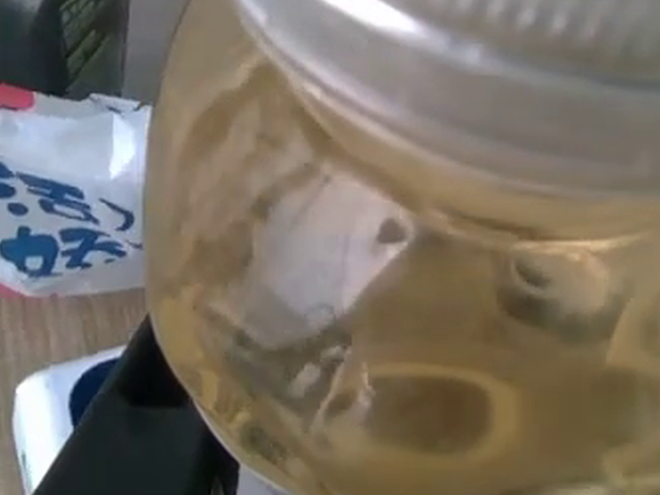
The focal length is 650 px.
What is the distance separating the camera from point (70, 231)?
0.189 meters

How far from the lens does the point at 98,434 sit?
7.6 cm

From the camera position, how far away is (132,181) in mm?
160

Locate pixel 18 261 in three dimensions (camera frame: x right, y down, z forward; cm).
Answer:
(-9.1, 0.4, 19.6)

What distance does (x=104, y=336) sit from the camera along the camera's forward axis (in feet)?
0.821

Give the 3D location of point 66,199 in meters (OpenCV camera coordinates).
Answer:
(-0.067, -0.012, 0.171)

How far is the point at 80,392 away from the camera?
183mm

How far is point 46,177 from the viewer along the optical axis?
0.161 meters

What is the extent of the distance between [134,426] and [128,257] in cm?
13.7

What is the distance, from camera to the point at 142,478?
7.1 cm

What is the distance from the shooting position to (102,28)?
0.225 meters

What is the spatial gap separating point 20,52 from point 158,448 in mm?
173

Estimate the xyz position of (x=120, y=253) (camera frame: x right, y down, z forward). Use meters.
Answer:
(-0.063, 0.002, 0.201)

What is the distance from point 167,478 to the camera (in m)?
0.071
